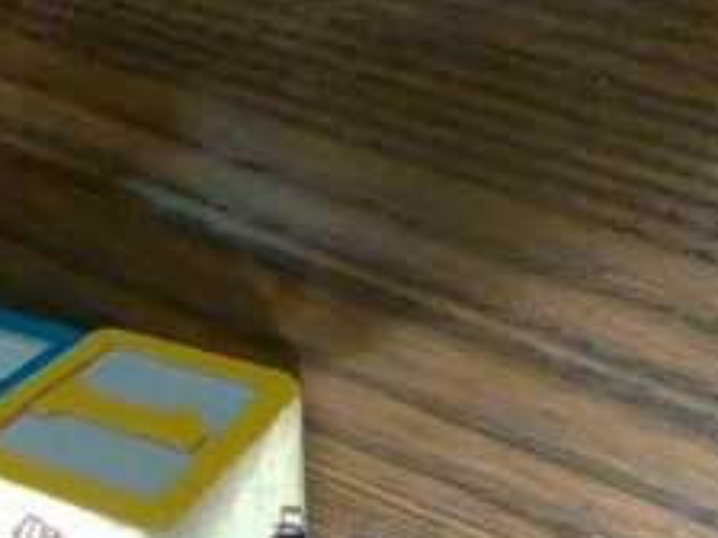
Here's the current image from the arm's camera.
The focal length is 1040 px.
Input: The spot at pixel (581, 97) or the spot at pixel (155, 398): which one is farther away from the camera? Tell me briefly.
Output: The spot at pixel (155, 398) is the more distant one.
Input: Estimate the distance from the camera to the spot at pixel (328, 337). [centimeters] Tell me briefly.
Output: Around 11.8 centimeters.
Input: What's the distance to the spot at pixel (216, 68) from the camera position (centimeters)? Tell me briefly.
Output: I'd estimate 11.0 centimeters.
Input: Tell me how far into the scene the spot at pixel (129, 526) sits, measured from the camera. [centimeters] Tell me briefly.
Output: 9.9 centimeters from the camera.
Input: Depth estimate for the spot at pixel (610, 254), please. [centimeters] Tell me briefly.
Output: I'd say 9.9 centimeters.
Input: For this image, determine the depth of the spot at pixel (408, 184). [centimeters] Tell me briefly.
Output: Approximately 10.6 centimeters.
